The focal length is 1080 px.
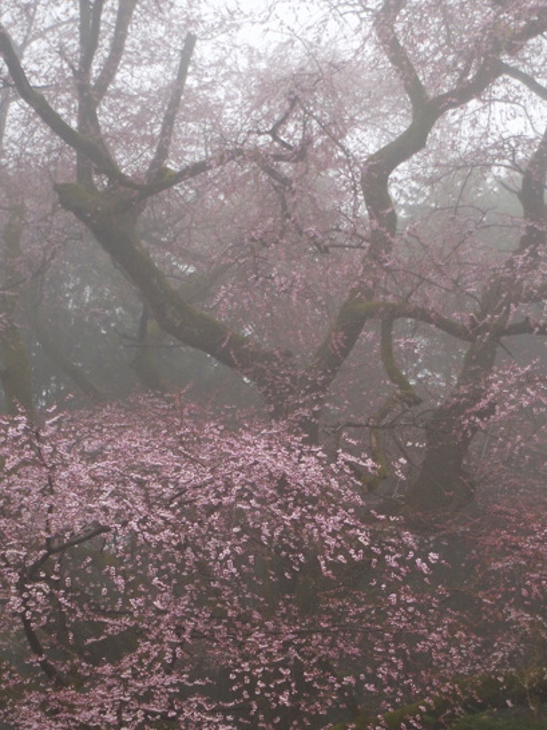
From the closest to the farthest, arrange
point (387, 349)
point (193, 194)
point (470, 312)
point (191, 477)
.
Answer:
point (191, 477) < point (387, 349) < point (470, 312) < point (193, 194)

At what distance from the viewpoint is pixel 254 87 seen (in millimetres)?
13060

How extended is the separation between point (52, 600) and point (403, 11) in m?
6.27

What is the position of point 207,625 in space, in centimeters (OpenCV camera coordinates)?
(-46, 183, 757)

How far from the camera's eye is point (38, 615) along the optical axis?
7249mm

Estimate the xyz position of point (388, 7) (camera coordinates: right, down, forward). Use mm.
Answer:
(1076, -3315, 10079)

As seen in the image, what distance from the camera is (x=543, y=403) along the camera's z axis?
8.71 metres

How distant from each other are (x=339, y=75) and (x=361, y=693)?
20.7 ft

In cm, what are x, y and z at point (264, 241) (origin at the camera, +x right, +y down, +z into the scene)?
(-7, -108, 954)

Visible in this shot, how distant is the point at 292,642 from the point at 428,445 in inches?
108

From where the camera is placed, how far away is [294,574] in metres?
9.28

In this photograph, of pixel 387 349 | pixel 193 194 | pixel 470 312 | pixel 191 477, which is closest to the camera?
pixel 191 477

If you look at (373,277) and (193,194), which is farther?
(193,194)

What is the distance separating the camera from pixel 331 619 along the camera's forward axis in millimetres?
7988

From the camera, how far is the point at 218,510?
729 cm

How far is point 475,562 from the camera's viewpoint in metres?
10.2

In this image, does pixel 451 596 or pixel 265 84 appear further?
pixel 265 84

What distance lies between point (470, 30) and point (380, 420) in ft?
12.2

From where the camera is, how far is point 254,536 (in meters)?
8.84

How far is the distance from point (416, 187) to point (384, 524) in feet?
28.1

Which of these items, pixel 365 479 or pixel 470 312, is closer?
pixel 365 479

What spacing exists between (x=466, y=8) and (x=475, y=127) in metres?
1.55

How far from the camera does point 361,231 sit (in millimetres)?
9604
